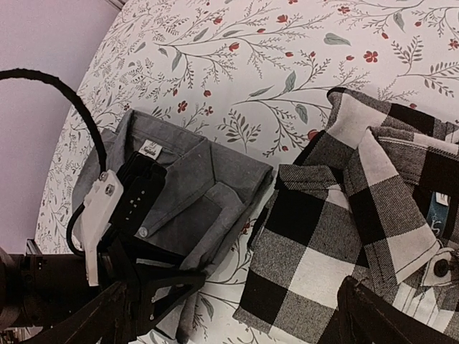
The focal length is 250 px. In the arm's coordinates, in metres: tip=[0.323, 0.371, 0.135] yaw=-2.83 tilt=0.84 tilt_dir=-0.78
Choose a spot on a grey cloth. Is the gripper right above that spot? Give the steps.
Grey cloth: pixel (216, 186)
Going straight down, the gripper lands at: (286, 270)
Offset right in the picture ≈ -0.069 m
Offset up in the picture ≈ 0.075 m
Picture right, in the arm's axes = (cos(yaw), sin(yaw)) = (cos(-2.83), sin(-2.83)) = (-0.952, -0.307)
Picture up, in the arm's axes = (-sin(yaw), cos(yaw)) = (0.307, -0.952)
Move = offset right × picture right + offset up × picture up = -0.069 × (-0.952, -0.307) + 0.075 × (0.307, -0.952) = (0.089, -0.050) m
Target = tip + move = (0.323, 0.371) + (0.089, -0.050) = (0.412, 0.321) m
Distance to move = √(0.089² + (-0.050)²) = 0.102 m
Lined up (within 0.02 m)? 0.102 ≥ 0.02, so no
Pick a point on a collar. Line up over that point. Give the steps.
Collar: pixel (394, 161)
Going straight down, the gripper lands at: (286, 270)
Offset right in the picture ≈ 0.085 m
Offset up in the picture ≈ 0.068 m
Picture right, in the arm's axes = (cos(yaw), sin(yaw)) = (cos(-2.83), sin(-2.83)) = (-0.952, -0.307)
Picture up, in the arm's axes = (-sin(yaw), cos(yaw)) = (0.307, -0.952)
Move = offset right × picture right + offset up × picture up = 0.085 × (-0.952, -0.307) + 0.068 × (0.307, -0.952) = (-0.060, -0.091) m
Target = tip + move = (0.323, 0.371) + (-0.060, -0.091) = (0.263, 0.280) m
Distance to move = √((-0.060)² + (-0.091)²) = 0.109 m
Lined up before the move (within 0.02 m)? 0.109 ≥ 0.02, so no
